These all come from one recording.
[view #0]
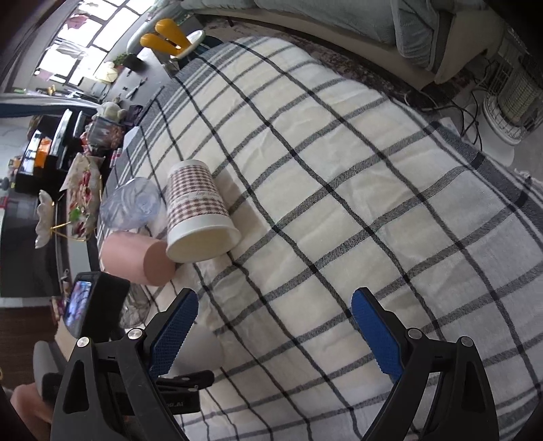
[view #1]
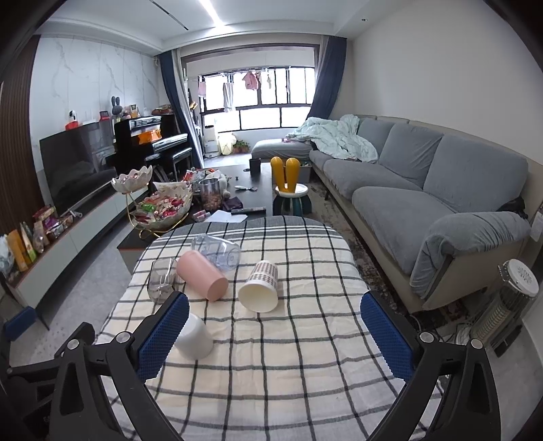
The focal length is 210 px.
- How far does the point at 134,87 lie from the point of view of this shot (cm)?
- Somewhere near 196.2 cm.
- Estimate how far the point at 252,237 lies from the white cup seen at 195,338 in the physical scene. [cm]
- approx 35.9 cm
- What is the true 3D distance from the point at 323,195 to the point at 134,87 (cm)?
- 309.4 cm or so.
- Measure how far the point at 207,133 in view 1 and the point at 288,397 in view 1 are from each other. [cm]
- Around 501.3 cm, point to point.
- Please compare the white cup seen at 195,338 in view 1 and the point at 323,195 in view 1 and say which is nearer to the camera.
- The white cup seen at 195,338 in view 1 is closer to the camera.
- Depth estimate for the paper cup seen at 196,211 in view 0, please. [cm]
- I'd estimate 16.8 cm.
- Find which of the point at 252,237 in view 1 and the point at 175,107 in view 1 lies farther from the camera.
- The point at 175,107 in view 1 is deeper.
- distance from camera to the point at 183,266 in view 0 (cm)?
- 24.8 cm.
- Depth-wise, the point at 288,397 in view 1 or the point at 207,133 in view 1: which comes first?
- The point at 288,397 in view 1 is closest.
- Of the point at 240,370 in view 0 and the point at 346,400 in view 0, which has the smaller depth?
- The point at 346,400 in view 0 sits closer.
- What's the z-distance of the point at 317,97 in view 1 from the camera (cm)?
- The camera is 277.4 cm from the point at 317,97 in view 1.
